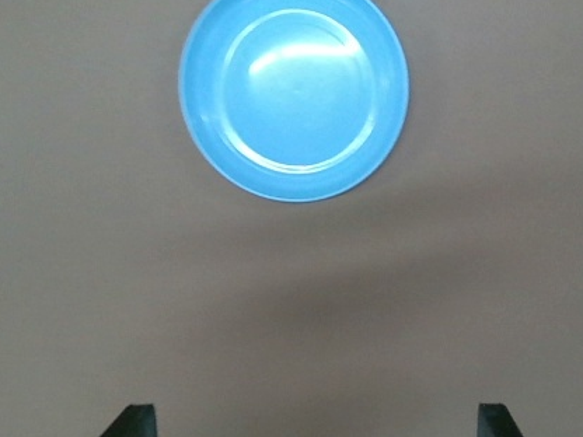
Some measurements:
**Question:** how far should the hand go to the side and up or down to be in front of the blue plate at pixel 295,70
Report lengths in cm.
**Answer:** left by 4.2 and up by 15.8

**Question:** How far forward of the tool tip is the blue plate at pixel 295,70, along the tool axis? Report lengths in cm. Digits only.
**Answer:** 33.4

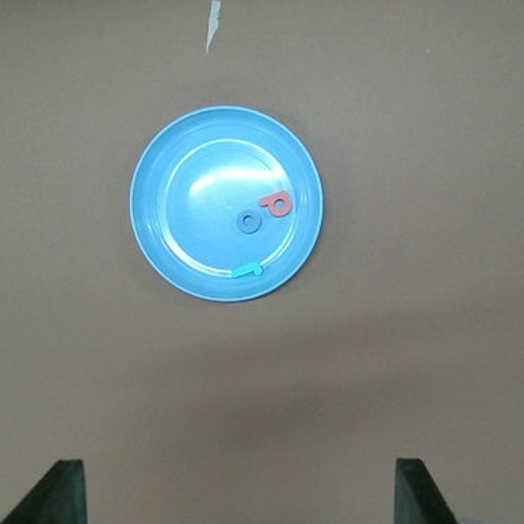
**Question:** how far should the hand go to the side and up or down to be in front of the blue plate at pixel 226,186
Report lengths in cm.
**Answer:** left by 4.1 and up by 11.8

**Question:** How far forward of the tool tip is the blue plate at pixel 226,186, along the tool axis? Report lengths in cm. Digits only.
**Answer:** 39.8

